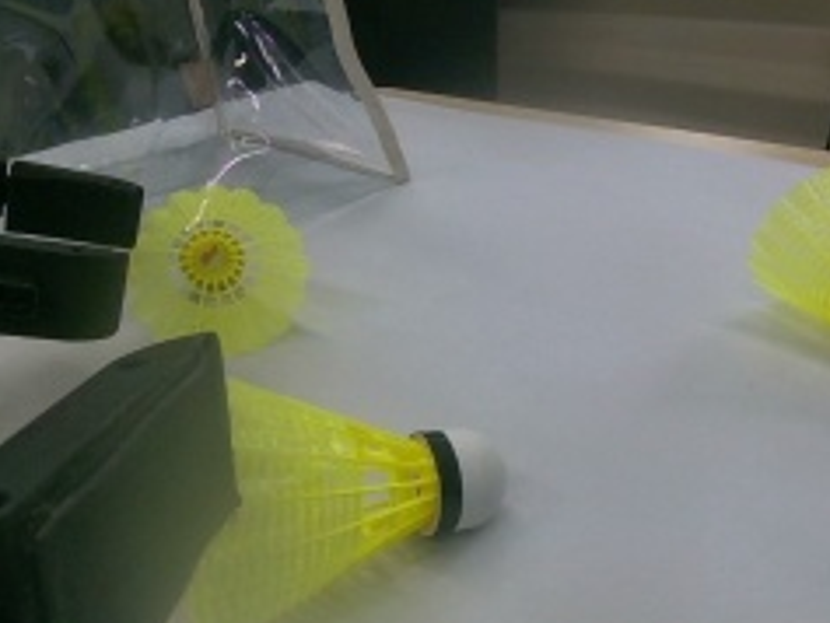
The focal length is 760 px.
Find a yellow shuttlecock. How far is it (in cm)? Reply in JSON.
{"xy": [218, 267], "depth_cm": 28.5}
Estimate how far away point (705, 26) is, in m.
1.534
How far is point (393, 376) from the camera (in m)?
0.272
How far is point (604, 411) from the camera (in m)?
0.247
